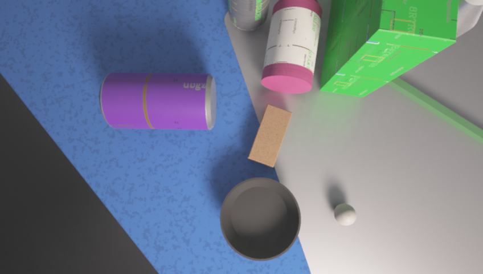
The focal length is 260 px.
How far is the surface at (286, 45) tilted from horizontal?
17°
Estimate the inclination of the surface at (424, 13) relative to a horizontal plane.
0°
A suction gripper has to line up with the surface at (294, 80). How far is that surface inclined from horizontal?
89°
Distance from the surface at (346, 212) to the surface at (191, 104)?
8 inches
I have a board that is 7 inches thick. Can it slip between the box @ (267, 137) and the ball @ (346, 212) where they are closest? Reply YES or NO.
NO
